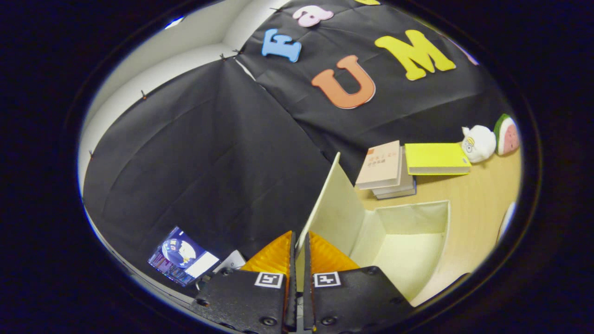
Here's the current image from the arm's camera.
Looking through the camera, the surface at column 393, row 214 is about 30.4 cm away.
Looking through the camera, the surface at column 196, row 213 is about 64.1 cm away.
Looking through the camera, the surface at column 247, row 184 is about 79.2 cm away.
